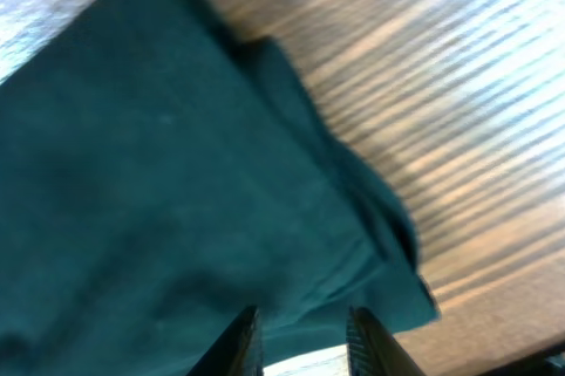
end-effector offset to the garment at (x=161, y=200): left by 5.6 centimeters, up by 0.8 centimeters, forward by 5.2 centimeters
